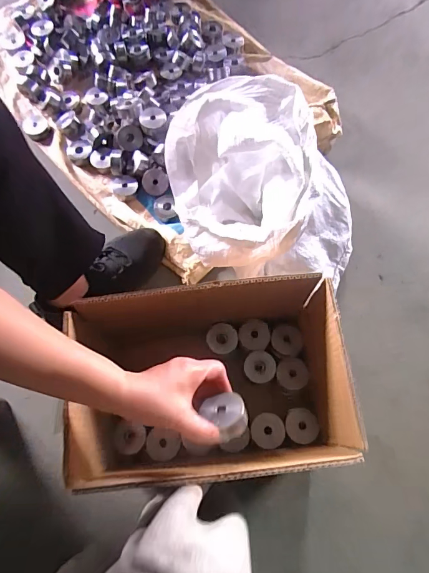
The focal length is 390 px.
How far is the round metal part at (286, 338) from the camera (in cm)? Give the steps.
Edge pixels: (287, 324), (287, 356)
Actual span ≈ 4.9 cm
Span in the image = 356 − 324 = 32 px
Distance from the camera = focal length × actual span / span in the image = 390 × 4.9 / 32 = 59.7 cm
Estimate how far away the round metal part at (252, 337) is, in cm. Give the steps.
Edge pixels: (254, 319), (254, 351)
Actual span ≈ 4.8 cm
Span in the image = 351 − 319 = 32 px
Distance from the camera = focal length × actual span / span in the image = 390 × 4.8 / 32 = 58.5 cm
